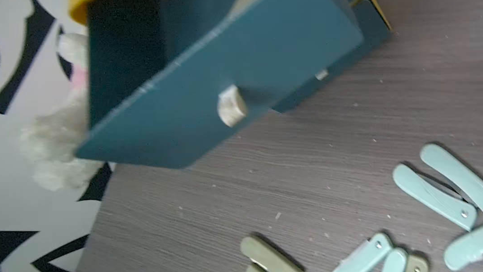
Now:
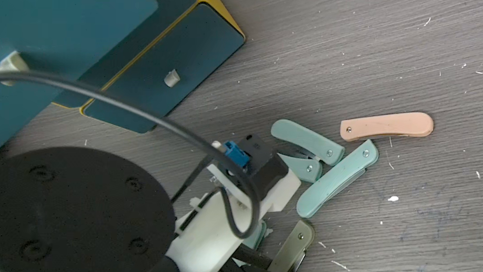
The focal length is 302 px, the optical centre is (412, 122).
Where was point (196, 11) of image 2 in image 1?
[358, 6]
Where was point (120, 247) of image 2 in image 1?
moved
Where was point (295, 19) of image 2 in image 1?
[449, 20]
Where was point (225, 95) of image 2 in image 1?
[365, 93]
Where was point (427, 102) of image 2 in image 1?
out of view
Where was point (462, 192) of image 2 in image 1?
out of view
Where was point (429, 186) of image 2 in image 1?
out of view
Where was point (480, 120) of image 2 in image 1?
out of view
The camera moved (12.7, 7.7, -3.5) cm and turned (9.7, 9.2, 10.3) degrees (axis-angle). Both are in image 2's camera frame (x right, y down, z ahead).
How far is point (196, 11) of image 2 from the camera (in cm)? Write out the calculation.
In image 1: (358, 6)
Lens distortion: small, but non-square pixels can throw off triangulation
Depth by eye ~ 35.7 cm
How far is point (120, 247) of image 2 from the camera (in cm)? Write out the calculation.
In image 1: it moved, so can't triangulate
Depth by eye ~ 14.7 cm
